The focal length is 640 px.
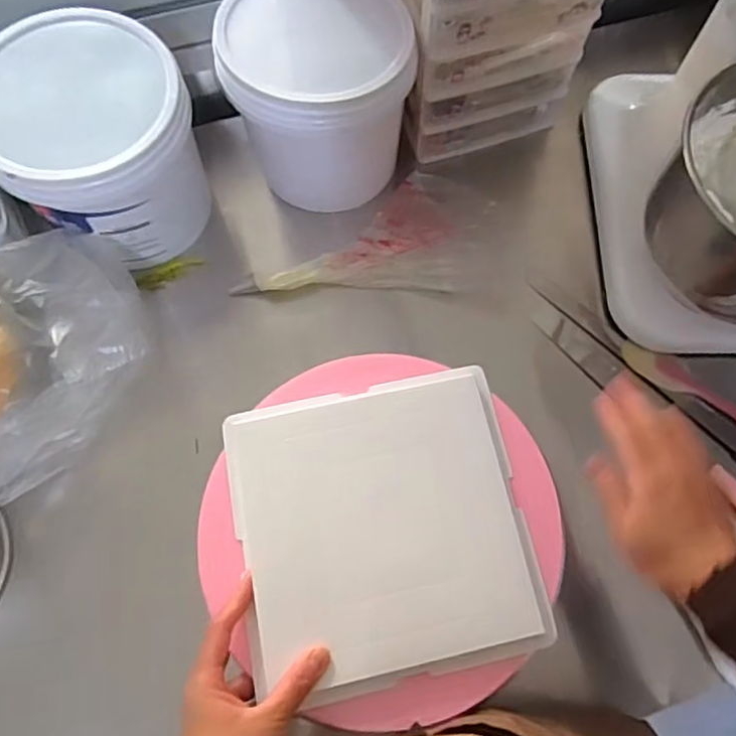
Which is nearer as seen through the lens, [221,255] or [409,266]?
[409,266]

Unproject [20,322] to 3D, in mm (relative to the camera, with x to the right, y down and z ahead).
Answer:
(-311, -43, 595)

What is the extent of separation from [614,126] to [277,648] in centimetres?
67.2

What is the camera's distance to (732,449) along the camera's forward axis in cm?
65.9

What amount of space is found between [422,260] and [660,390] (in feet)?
0.99

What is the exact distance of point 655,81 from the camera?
72.8 cm

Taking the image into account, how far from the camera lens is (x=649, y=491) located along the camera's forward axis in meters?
0.45

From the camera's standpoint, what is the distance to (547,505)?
535mm

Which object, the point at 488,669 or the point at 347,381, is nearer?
the point at 488,669

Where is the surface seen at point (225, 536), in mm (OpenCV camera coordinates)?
(-114, 134, 534)

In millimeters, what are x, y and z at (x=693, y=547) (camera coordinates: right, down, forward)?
(220, 120, 428)

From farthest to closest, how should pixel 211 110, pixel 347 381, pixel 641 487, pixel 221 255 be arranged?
1. pixel 221 255
2. pixel 211 110
3. pixel 347 381
4. pixel 641 487

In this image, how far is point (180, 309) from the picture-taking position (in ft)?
2.83

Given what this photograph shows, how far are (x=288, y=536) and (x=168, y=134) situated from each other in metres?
0.39

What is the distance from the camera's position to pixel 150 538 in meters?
0.84

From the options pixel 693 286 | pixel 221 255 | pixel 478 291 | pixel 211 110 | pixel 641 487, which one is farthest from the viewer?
pixel 221 255

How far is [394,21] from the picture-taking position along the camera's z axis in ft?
2.06

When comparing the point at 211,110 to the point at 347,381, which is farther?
the point at 211,110

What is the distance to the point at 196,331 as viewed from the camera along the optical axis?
88.0 cm

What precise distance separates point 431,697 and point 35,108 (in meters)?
0.60

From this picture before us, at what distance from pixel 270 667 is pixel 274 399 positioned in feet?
0.69

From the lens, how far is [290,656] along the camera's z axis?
1.610 ft

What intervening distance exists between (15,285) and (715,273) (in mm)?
666
